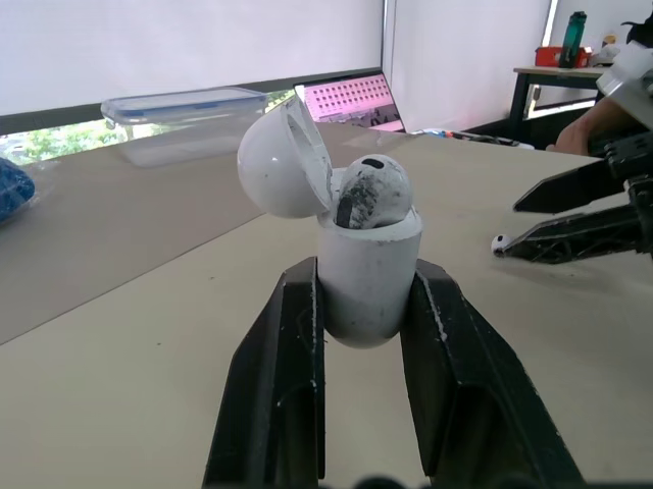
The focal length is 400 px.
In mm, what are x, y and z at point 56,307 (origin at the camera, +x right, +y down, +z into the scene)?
(-163, 38, 239)

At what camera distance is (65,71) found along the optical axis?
672mm

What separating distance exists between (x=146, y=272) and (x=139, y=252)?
3.3 centimetres

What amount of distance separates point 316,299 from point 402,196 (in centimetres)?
2.5

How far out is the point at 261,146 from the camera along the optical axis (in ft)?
0.224

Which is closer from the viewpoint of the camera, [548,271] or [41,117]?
[548,271]

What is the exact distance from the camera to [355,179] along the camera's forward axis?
72mm

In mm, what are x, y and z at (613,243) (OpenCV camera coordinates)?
(164, 0, 227)

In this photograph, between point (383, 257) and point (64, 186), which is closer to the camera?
point (383, 257)

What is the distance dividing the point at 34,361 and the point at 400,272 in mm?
211

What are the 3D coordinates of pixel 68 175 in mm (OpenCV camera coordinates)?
(-303, -81, 464)

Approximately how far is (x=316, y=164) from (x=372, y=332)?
0.035 metres

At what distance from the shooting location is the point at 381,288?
0.075m

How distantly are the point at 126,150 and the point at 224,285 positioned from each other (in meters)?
0.342

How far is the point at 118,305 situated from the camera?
242 mm

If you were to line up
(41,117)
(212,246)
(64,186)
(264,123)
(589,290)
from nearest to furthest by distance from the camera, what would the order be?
(264,123)
(589,290)
(212,246)
(64,186)
(41,117)

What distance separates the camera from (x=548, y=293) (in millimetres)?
245

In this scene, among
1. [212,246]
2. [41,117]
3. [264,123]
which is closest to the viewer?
[264,123]

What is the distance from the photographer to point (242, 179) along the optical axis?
0.240 ft

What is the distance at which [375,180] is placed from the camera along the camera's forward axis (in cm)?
7.2

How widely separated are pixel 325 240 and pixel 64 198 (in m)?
0.421

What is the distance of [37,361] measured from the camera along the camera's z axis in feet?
0.655
